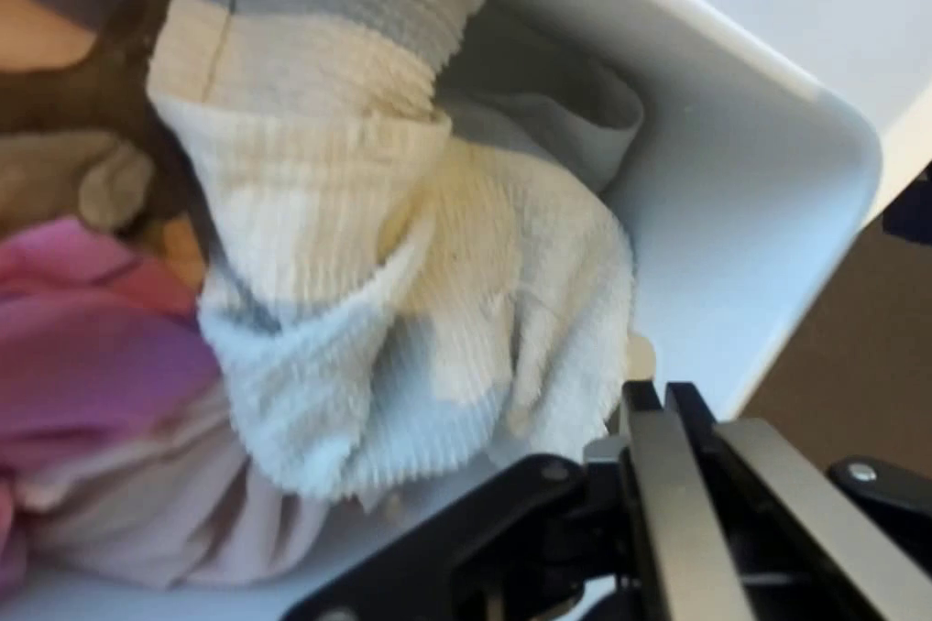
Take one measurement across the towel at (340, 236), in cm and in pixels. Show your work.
Physical size: about 13.8 cm
Edge pixels: (209, 266), (583, 182)
Apparent size = sqrt((583 - 209)^2 + (266 - 182)^2) = 383 px
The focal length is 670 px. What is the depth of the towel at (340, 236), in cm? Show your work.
Distance = focal length * physical size / apparent size = 670 * 13.8 / 383 = 24.1 cm
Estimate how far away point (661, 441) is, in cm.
11.8
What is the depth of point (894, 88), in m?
0.372
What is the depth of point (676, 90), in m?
0.260
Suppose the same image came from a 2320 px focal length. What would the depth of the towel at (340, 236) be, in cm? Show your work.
Distance = focal length * physical size / apparent size = 2320 * 13.8 / 383 = 83.6 cm
